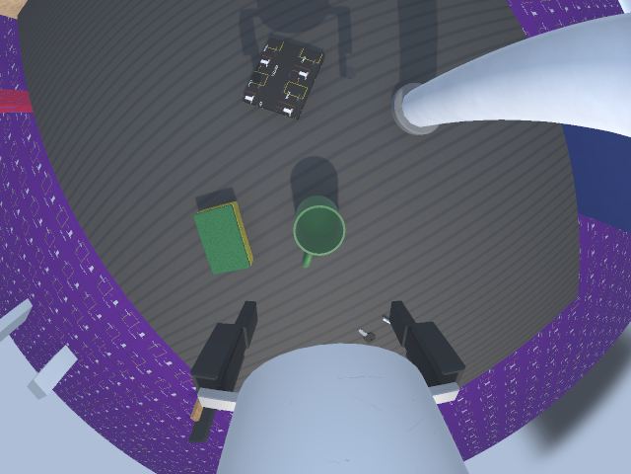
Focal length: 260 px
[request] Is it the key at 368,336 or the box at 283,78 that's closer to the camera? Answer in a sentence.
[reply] Measured from the camera, the closer of the key at 368,336 and the box at 283,78 is the box.
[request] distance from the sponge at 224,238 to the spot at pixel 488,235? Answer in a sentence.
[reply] The distance of the sponge at 224,238 from the spot at pixel 488,235 is about 20.2 inches.
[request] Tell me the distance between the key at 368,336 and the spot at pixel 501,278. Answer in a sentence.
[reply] As the crow flies, the key at 368,336 to the spot at pixel 501,278 is 13.4 inches.
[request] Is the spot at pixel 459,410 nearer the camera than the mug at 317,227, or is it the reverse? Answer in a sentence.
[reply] Checking the spot at pixel 459,410 against the mug at 317,227, the one with less depth is the mug at 317,227.
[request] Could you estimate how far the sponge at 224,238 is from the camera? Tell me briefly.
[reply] The sponge at 224,238 sits 16.3 inches from the camera.
